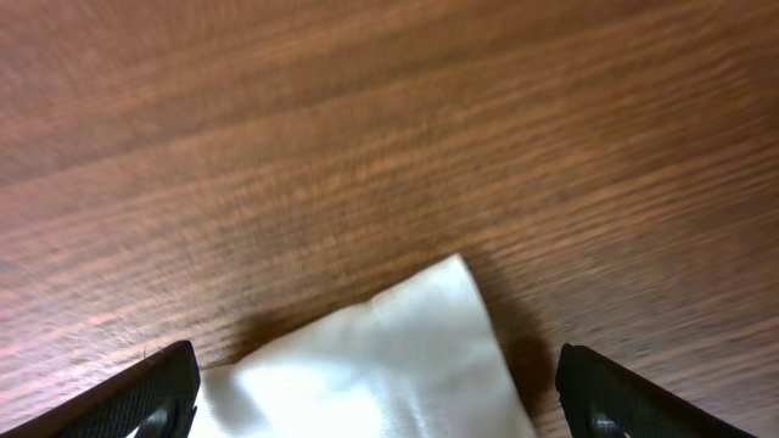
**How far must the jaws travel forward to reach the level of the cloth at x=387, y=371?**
7 mm

